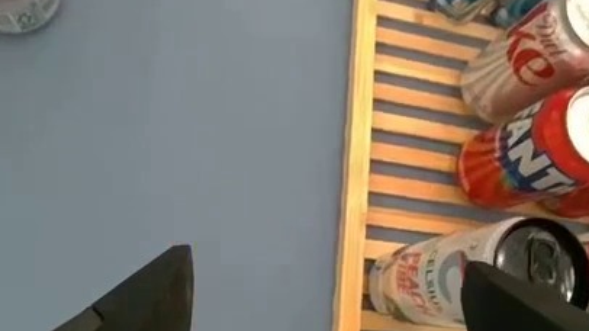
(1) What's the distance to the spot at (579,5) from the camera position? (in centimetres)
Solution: 31.5 cm.
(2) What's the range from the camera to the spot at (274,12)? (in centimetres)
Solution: 44.3 cm.
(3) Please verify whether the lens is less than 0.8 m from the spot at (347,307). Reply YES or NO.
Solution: YES.
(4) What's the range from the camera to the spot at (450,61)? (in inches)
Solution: 17.7 in.
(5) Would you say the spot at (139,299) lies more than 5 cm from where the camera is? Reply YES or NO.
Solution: YES.
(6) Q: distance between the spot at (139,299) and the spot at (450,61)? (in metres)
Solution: 0.429 m.
